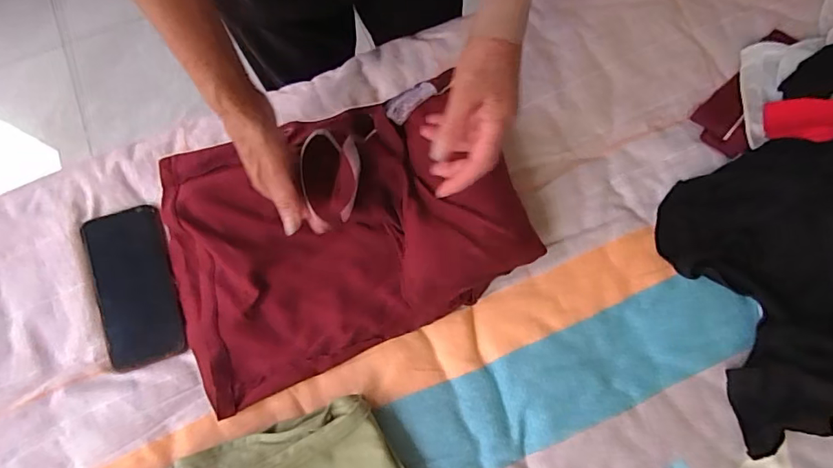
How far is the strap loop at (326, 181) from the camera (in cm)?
48.2
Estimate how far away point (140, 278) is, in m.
0.491
